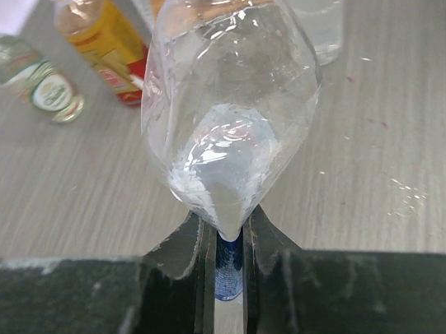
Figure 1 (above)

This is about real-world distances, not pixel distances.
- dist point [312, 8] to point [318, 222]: 218mm
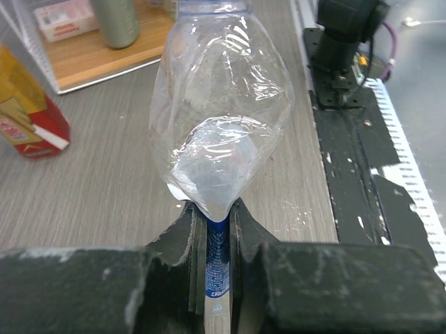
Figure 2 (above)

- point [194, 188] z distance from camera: 100mm
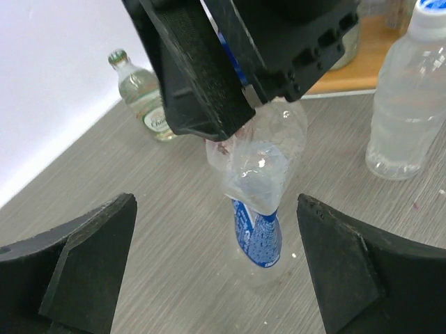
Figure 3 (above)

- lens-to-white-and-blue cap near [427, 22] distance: 191mm
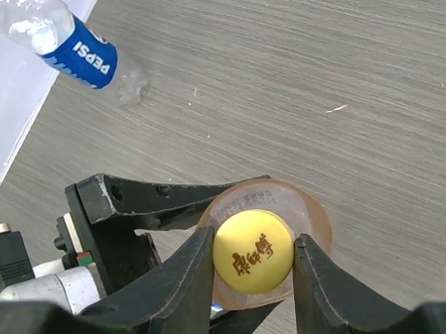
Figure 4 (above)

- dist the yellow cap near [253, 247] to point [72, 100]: 542mm
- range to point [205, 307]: 105mm
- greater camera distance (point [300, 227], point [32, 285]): Point [300, 227]
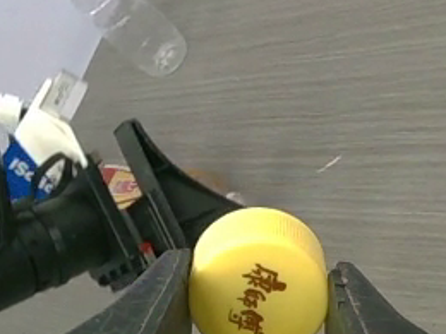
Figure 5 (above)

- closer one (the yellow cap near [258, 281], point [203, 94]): The yellow cap near [258, 281]
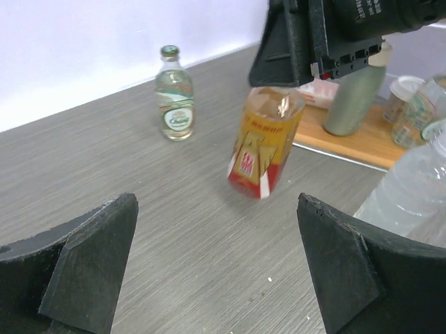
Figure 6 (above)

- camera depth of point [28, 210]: 410mm
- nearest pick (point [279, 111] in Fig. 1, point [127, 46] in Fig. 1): Point [279, 111] in Fig. 1
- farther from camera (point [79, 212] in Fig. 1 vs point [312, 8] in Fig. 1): Point [79, 212] in Fig. 1
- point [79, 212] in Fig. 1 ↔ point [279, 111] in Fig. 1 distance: 373mm
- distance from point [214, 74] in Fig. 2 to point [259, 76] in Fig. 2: 17mm
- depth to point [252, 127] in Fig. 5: 653mm
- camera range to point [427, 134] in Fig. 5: 525mm
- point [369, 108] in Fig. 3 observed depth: 407mm
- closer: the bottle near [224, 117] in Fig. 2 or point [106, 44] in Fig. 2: The bottle near [224, 117] in Fig. 2
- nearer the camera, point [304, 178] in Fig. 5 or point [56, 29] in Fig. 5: Point [304, 178] in Fig. 5
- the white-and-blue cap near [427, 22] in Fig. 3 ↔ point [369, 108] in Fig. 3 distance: 229mm
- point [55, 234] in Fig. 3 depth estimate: 91mm
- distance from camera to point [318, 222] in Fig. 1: 328mm
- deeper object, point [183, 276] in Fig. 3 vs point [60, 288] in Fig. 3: Point [183, 276] in Fig. 3
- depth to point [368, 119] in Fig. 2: 409mm
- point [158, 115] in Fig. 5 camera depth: 757mm
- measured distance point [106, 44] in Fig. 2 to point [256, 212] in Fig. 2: 388mm
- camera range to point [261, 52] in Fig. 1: 102mm
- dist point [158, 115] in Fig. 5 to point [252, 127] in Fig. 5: 146mm
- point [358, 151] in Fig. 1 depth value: 345mm
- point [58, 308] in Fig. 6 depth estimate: 78mm
